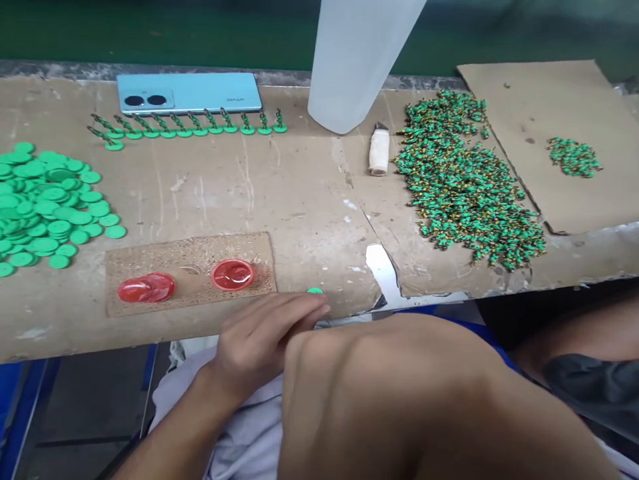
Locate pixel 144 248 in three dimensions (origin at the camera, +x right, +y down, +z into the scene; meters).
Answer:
(-0.181, 0.012, 0.208)

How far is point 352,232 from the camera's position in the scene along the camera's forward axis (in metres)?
0.251

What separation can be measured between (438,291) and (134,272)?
33.3 cm

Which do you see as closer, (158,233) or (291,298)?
(291,298)

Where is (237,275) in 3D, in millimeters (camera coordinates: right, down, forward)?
(-86, 49, 214)

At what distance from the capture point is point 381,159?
268 millimetres

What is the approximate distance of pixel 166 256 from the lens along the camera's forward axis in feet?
0.685

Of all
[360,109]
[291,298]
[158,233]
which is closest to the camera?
[291,298]

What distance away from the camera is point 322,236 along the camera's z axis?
0.805ft

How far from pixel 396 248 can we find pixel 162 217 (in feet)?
0.890

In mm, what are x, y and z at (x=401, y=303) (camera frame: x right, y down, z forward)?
(93, 96, 240)

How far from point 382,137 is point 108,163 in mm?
331

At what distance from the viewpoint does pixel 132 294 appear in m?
0.169

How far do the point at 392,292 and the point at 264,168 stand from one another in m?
0.247

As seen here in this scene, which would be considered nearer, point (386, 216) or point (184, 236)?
point (184, 236)

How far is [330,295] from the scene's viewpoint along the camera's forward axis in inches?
9.04

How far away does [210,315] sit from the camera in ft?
0.675

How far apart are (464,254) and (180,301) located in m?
0.333

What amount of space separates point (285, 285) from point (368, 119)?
315 mm

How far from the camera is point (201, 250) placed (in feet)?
0.708

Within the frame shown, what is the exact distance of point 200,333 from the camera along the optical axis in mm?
200

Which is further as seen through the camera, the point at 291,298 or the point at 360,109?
the point at 360,109

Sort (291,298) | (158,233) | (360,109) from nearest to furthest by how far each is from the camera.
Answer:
(291,298), (158,233), (360,109)
